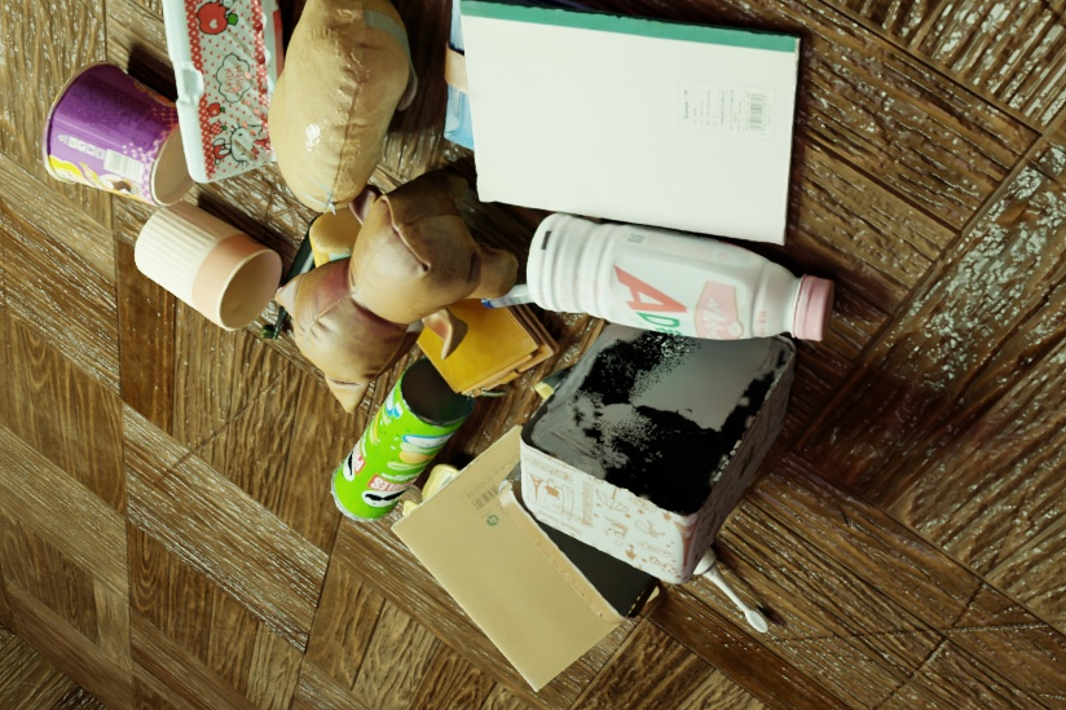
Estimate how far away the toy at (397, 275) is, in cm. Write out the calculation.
Edge pixels: (321, 375), (512, 253)
Physical size parallel to the image plane ~ 17.1 cm
Apparent size = sqrt((512 - 321)**2 + (375 - 253)**2) = 227 px
Focal length ~ 1190 px
Distance = focal length * physical size / apparent size = 1190 * 17.1 / 227 = 89.6 cm
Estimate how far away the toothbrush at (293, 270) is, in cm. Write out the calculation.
Edge pixels: (311, 223), (262, 337)
Physical size parallel to the image plane ~ 11.3 cm
Apparent size = sqrt((311 - 262)**2 + (337 - 223)**2) = 124 px
Distance = focal length * physical size / apparent size = 1190 * 11.3 / 124 = 108.4 cm
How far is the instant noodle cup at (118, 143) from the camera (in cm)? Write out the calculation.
Edge pixels: (44, 134), (180, 134)
Physical size parallel to the image plane ~ 11.7 cm
Apparent size = 180 - 44 = 136 px
Distance = focal length * physical size / apparent size = 1190 * 11.7 / 136 = 102.4 cm
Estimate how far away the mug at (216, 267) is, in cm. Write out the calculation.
Edge pixels: (143, 225), (270, 301)
Physical size parallel to the image plane ~ 13.7 cm
Apparent size = sqrt((270 - 143)**2 + (301 - 225)**2) = 148 px
Distance = focal length * physical size / apparent size = 1190 * 13.7 / 148 = 110.2 cm
